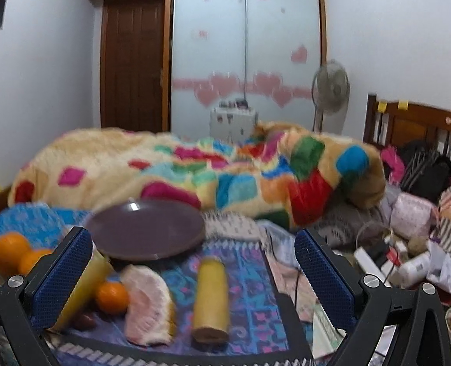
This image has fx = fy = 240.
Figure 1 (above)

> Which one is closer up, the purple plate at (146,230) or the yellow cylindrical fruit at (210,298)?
the yellow cylindrical fruit
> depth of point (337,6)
158.2 cm
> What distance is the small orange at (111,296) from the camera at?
20.2 cm
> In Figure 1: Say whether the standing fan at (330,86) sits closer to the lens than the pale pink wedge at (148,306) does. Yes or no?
no
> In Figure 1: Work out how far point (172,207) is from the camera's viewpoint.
43.8 cm
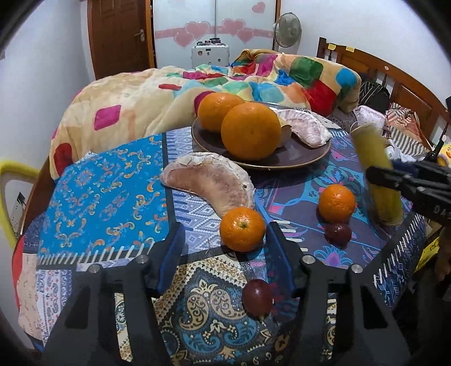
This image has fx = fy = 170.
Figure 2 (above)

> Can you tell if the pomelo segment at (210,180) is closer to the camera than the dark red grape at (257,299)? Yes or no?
no
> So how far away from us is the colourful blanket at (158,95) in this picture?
43.9 cm
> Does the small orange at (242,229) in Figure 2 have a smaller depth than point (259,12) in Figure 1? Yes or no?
yes
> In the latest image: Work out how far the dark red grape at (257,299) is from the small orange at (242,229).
4.9 cm
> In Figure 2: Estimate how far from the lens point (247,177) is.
14.9 cm
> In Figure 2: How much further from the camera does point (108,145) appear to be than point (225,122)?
21.0 cm
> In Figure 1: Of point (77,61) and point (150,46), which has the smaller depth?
point (77,61)
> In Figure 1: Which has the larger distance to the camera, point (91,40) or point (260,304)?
point (91,40)
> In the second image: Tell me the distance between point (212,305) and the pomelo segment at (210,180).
10.6 cm
